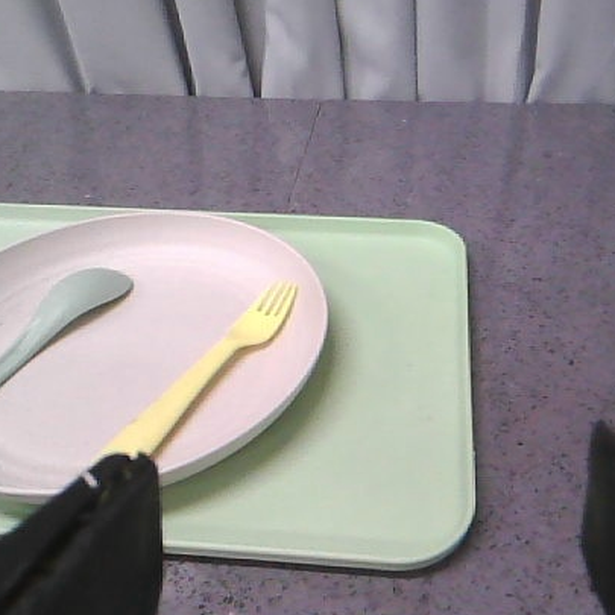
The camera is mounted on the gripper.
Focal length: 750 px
### How much space is there between your fingertips and the green tray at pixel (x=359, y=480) (cm)? Leave out the unit.
23.5

### How far does the hand have to reach forward to get level with the plate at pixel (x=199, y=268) (cm)? Leave out the unit.
34.8

